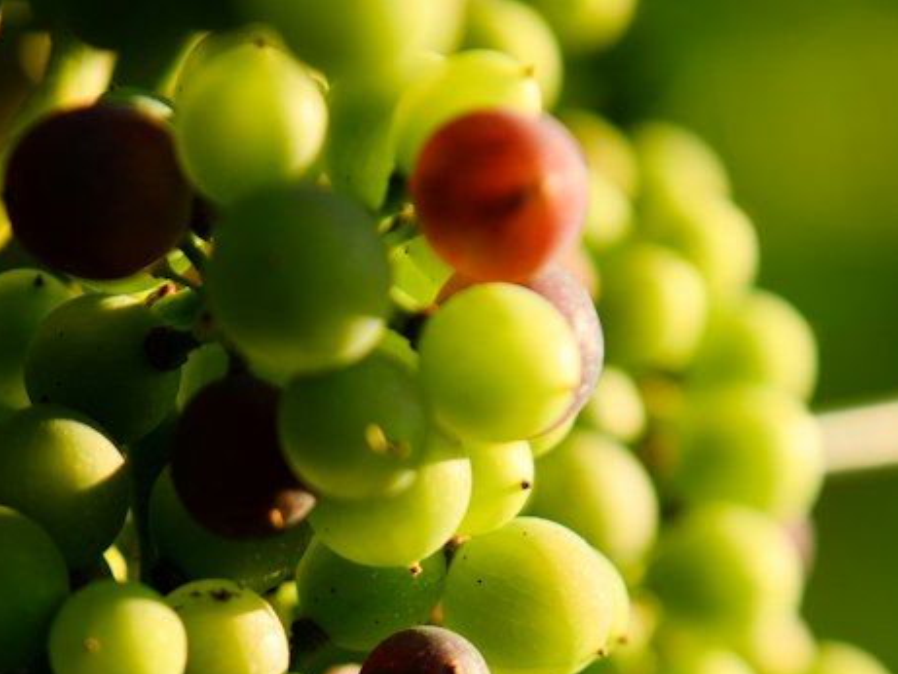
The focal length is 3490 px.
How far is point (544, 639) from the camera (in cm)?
22.9
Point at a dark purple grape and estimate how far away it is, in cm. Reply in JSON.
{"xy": [96, 191], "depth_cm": 21.0}
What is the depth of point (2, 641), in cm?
21.8
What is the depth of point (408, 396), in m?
0.208
